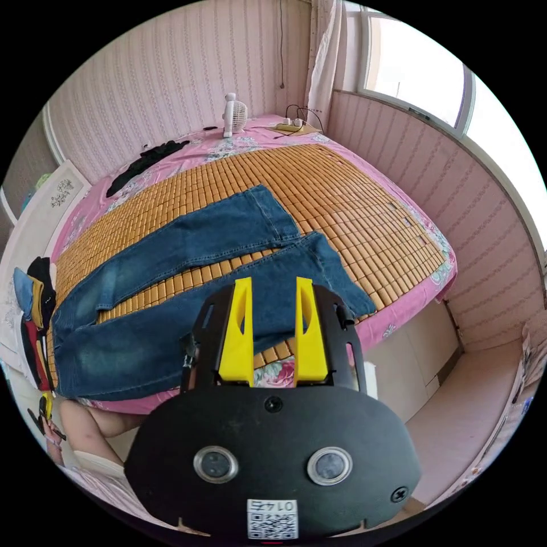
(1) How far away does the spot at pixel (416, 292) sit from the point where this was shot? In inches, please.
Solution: 13.1 in
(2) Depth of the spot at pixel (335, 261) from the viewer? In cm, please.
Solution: 35.7 cm
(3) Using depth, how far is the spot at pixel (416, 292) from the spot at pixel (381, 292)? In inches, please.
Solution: 5.2 in
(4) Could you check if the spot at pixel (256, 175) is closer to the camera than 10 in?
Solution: no
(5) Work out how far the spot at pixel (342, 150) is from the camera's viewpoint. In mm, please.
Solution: 710 mm
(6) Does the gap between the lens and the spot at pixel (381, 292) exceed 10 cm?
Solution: yes
